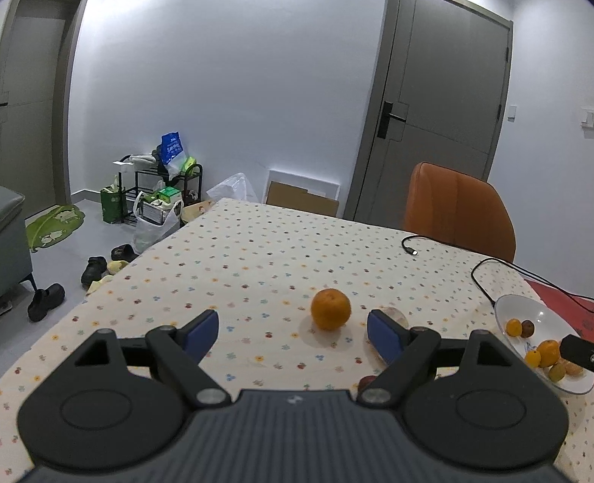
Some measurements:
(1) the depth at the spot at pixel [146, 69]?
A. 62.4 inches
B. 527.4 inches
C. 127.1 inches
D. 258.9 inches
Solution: A
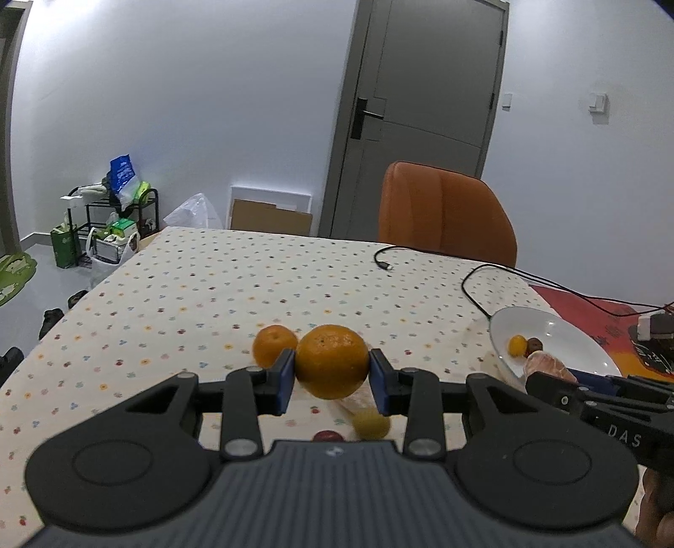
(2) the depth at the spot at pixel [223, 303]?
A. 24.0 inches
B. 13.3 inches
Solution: B
